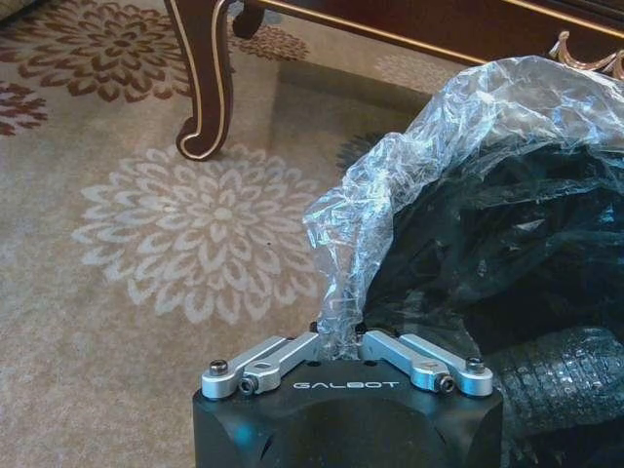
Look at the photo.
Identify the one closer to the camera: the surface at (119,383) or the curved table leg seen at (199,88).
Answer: surface at (119,383)
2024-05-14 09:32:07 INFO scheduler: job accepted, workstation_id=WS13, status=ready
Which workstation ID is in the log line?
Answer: The workstation ID is WS13.
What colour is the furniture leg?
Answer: It is dark brown with gold-coloured trim.
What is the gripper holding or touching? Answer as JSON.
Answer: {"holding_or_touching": "clear crinkled plastic"}
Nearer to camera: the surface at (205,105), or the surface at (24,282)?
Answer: surface at (24,282)
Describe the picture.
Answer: A robot gripper pinches crinkled clear plastic next to dark material, above a beige floral carpet with ornate wooden furniture behind it.
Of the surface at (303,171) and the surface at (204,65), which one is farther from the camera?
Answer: surface at (303,171)
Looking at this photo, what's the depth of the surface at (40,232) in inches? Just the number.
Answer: 22.5
